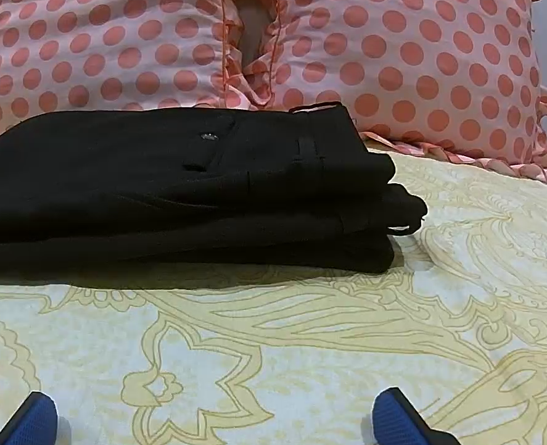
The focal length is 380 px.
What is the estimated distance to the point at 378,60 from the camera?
0.408 metres

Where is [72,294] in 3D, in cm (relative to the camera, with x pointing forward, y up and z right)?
(15.5, -3.1, -9.2)

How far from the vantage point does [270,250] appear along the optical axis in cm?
18.4

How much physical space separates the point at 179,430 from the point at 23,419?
48 millimetres

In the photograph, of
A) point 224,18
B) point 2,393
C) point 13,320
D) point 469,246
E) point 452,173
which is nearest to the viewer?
point 2,393

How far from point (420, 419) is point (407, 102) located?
1.324 feet

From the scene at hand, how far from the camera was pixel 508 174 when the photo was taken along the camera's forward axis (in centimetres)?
43.1

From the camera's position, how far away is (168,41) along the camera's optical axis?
420 mm

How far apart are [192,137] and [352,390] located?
0.231 m

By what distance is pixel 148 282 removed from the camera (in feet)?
0.552

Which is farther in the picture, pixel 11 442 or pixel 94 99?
pixel 94 99

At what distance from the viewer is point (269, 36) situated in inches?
19.35

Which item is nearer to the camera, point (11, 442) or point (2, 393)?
point (11, 442)

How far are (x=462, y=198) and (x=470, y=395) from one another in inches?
8.81

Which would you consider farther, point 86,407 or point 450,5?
point 450,5

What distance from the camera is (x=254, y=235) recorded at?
166 millimetres

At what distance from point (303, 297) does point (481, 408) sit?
9.1cm

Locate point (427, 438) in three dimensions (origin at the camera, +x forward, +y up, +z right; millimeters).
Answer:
(79, -52, 41)

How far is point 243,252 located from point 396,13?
375 millimetres

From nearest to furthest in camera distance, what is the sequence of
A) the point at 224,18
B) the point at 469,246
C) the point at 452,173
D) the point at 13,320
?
the point at 13,320, the point at 469,246, the point at 452,173, the point at 224,18

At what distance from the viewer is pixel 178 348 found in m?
0.134

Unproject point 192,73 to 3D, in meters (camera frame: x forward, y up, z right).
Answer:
(0.434, 0.184, -0.091)

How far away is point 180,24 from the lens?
0.422 meters
